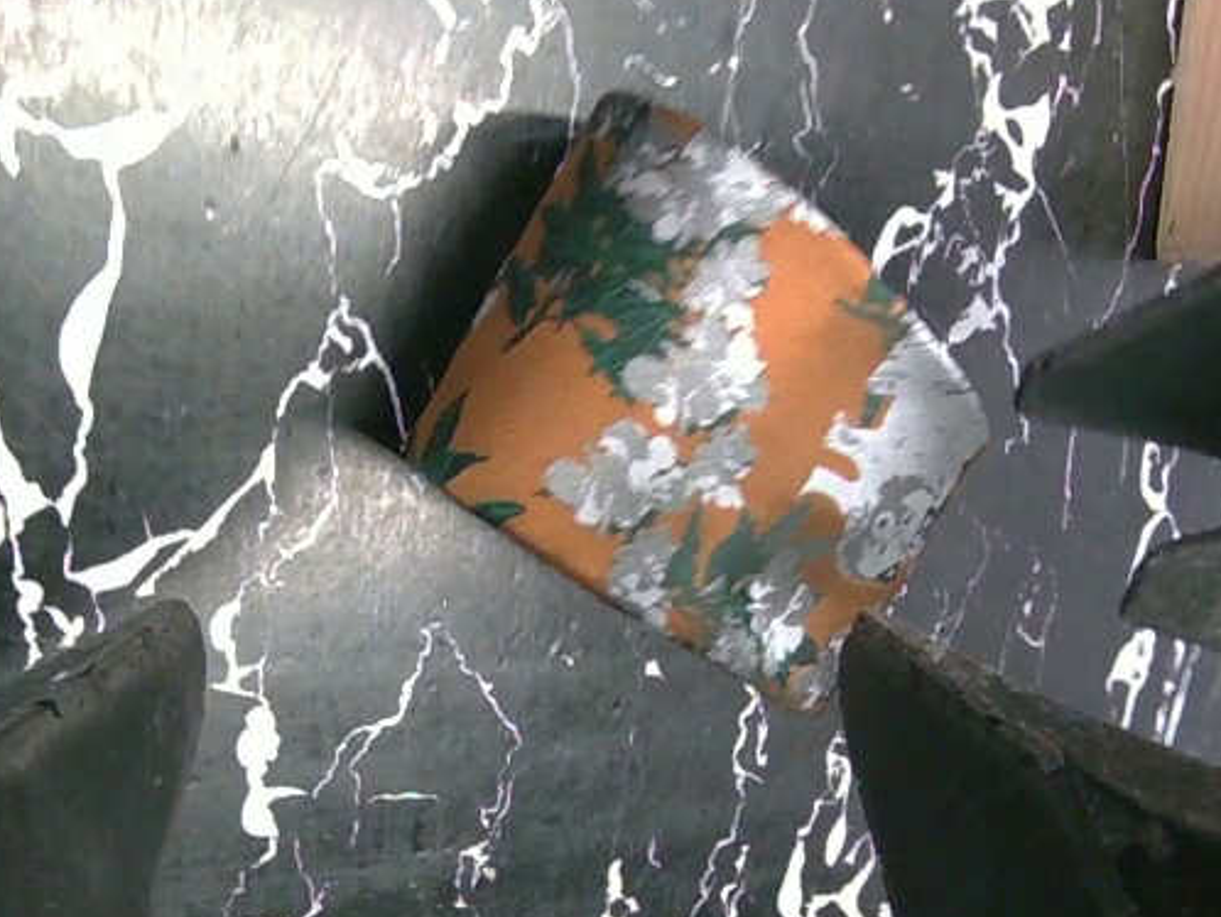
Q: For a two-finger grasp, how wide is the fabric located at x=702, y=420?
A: 3.6 in.
